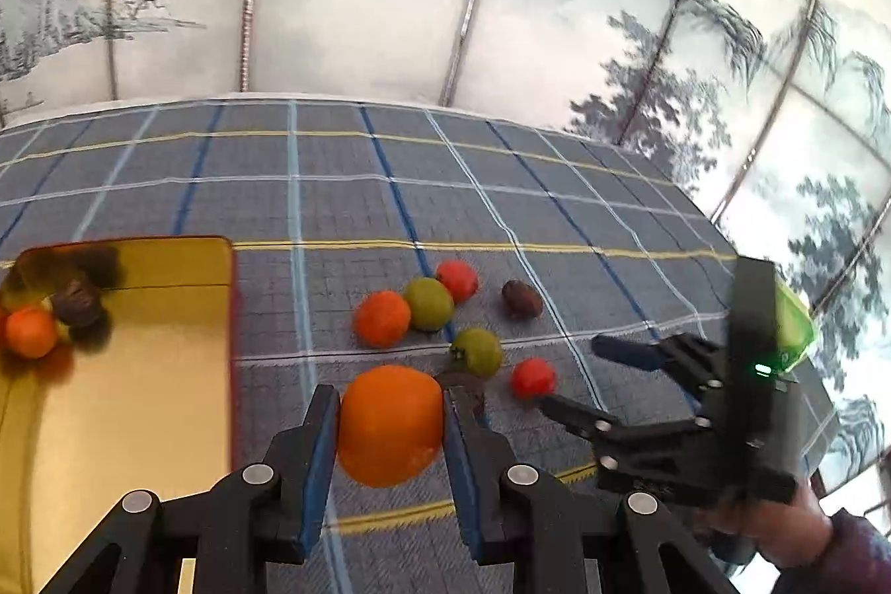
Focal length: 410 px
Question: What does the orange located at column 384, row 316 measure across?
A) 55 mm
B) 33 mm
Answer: B

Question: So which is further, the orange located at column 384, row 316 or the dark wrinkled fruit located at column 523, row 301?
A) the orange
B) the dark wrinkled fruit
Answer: B

